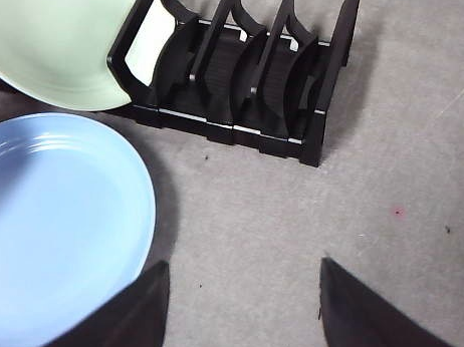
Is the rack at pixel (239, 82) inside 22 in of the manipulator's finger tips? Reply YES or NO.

YES.

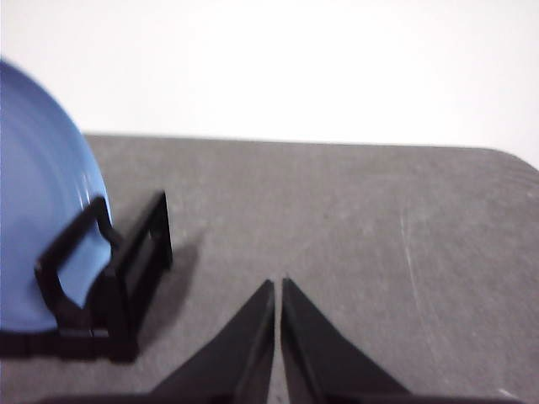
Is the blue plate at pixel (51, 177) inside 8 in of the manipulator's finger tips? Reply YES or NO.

NO.

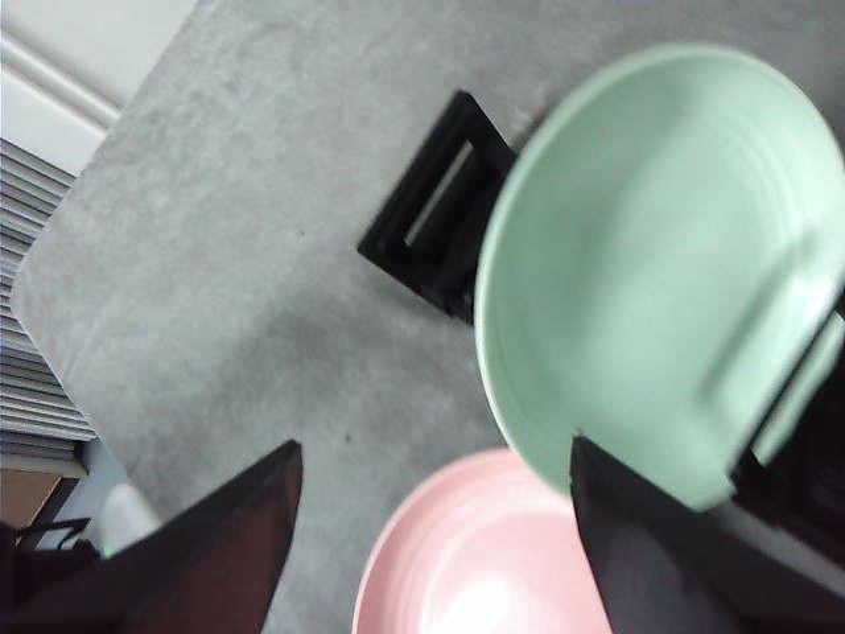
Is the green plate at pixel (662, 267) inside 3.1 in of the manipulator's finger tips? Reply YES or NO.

NO.

